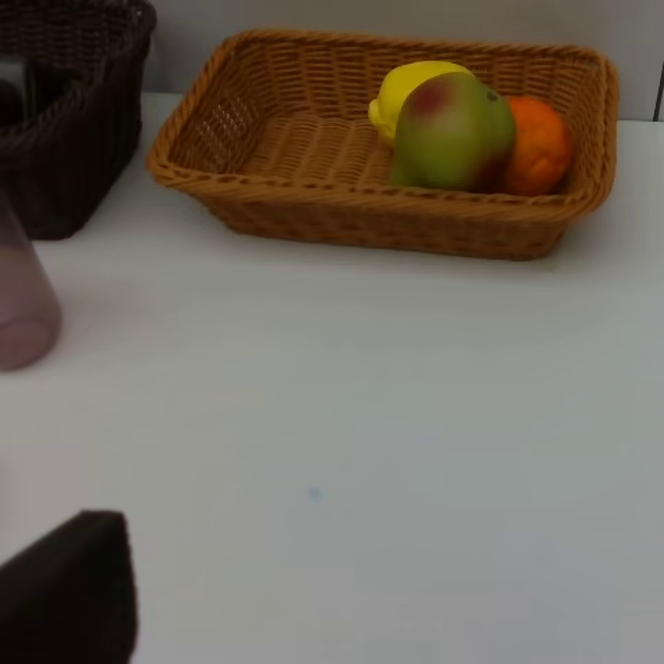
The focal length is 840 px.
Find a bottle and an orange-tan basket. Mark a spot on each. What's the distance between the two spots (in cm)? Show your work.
Bottle: pixel (29, 305), depth ≈ 49.6 cm
Orange-tan basket: pixel (271, 141), depth ≈ 64.8 cm
Difference across the image ≈ 17.0 cm
Depth difference = 64.8 - 49.6 = 15.2 cm
Distance = sqrt(difference across the image^2 + depth difference^2) = sqrt(17.0^2 + 15.2^2) = 22.8 cm
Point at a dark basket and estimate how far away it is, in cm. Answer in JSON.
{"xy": [62, 158], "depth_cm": 53.7}
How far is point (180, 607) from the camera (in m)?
0.404
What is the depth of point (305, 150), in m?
0.639
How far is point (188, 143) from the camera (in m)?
0.563
